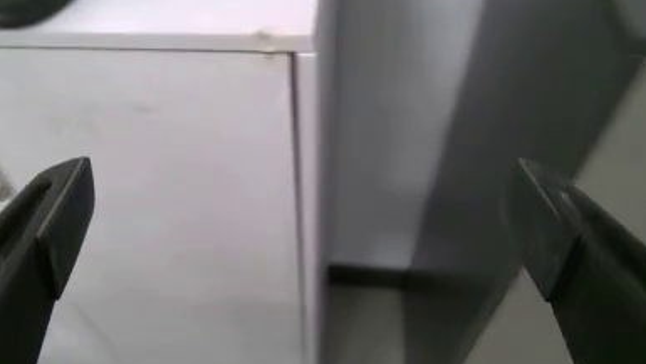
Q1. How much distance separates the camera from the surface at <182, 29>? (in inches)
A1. Maybe 13.0 inches.

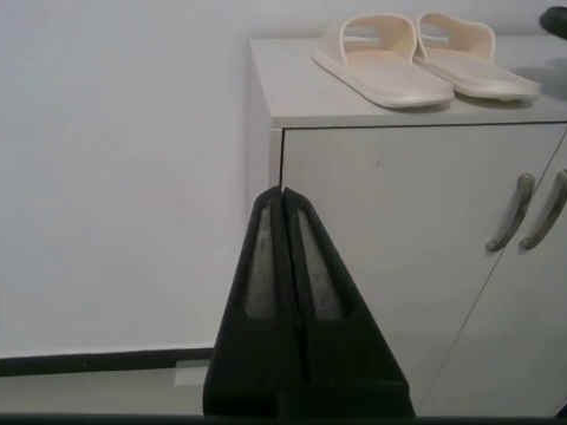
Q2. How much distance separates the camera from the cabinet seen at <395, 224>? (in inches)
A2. Maybe 16.4 inches.

